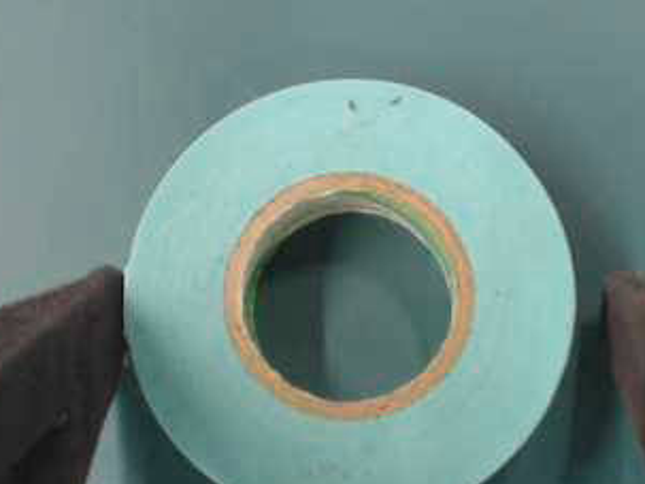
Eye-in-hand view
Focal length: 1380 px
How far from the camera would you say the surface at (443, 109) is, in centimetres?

About 17.0cm

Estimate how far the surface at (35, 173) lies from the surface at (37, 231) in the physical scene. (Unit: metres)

About 0.008m

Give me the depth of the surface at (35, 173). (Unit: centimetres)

About 18.3cm

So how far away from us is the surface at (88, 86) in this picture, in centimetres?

About 18.5cm

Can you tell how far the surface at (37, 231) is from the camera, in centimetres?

About 18.1cm

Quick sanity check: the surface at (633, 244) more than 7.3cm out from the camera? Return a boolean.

True

